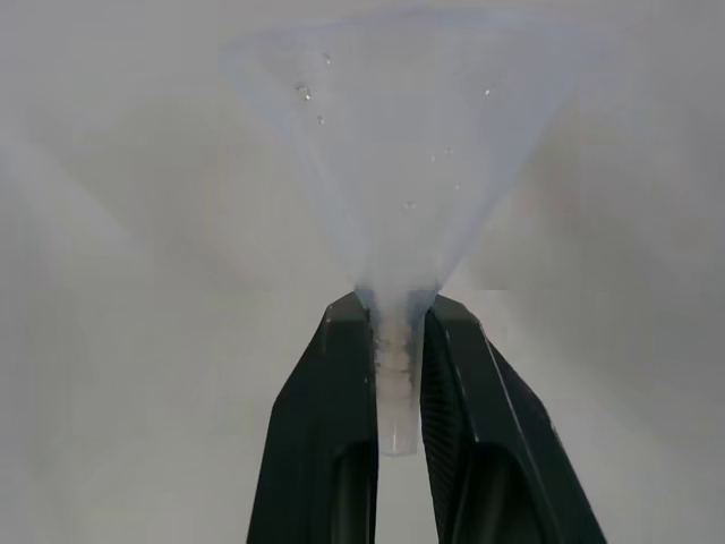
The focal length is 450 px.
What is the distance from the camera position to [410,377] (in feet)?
0.311

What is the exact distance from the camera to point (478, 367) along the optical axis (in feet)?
0.222

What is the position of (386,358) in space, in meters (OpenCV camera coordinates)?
(0.006, 0.017, 0.093)

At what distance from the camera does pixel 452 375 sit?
67mm

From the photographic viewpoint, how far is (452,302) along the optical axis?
0.280 feet

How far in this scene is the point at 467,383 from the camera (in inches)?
2.55

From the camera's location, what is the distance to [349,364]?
6.8 centimetres

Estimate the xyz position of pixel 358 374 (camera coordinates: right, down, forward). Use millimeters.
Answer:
(0, 15, 66)

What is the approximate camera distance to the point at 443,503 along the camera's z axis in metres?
0.071

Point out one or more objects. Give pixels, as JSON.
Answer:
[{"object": "clear funnel", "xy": [395, 169]}]

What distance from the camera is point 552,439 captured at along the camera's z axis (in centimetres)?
6.1
